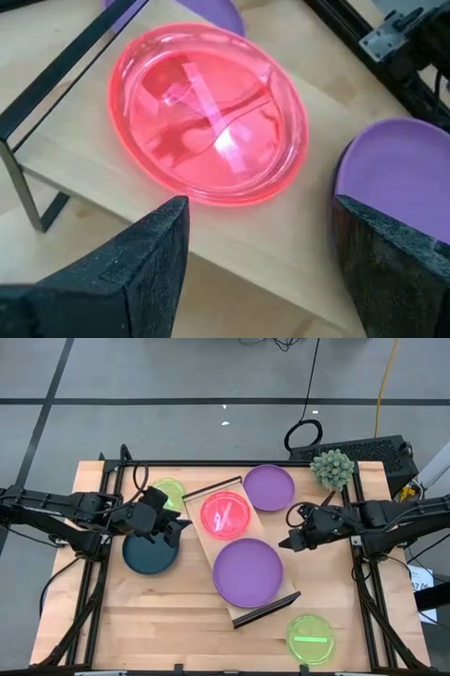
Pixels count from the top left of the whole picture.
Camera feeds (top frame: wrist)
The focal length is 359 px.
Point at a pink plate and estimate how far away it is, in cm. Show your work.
Pixel: (207, 111)
Opposite edges: (121, 52), (294, 177)
Apparent size = √((294 - 121)² + (177 - 52)²) = 213 px
Real size ≈ 15.8 cm
Distance from the camera = focal length × real size / apparent size = 359 × 15.8 / 213 = 26.6 cm
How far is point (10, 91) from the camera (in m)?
0.377
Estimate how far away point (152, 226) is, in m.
0.082
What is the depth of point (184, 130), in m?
0.265
